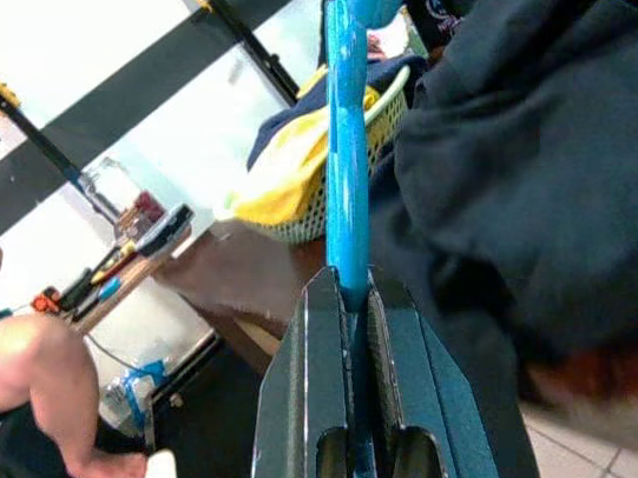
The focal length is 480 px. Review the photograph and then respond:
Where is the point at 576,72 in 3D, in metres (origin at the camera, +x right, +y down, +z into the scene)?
(0.115, -0.075, 0.211)

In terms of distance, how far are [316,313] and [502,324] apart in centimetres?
15.7

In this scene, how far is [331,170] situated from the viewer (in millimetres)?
108

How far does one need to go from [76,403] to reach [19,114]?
782mm

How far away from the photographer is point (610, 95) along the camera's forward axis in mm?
197

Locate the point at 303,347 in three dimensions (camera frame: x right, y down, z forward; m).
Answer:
(-0.003, 0.018, 0.079)

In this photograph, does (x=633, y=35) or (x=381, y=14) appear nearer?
(x=381, y=14)

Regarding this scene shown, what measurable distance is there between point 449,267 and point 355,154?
14.8cm

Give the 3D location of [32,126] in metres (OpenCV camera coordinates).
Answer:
(-0.766, -0.301, 1.240)

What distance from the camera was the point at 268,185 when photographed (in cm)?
47.1

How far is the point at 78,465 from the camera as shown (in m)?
0.990

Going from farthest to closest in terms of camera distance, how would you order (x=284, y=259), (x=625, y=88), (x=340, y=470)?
(x=284, y=259), (x=625, y=88), (x=340, y=470)

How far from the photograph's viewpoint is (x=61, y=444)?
0.958 metres

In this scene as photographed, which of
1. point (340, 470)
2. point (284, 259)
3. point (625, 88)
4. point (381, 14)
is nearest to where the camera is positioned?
point (340, 470)

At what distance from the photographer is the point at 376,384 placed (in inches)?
3.22

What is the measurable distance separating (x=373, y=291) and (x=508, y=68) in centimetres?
17.7

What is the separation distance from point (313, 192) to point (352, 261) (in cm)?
36.2

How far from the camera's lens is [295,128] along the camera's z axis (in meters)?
0.515

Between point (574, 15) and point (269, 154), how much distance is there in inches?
14.24

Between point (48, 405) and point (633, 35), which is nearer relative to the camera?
point (633, 35)

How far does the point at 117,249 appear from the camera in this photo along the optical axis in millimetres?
1139

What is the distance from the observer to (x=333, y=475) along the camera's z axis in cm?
6.7

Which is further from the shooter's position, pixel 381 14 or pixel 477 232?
pixel 477 232
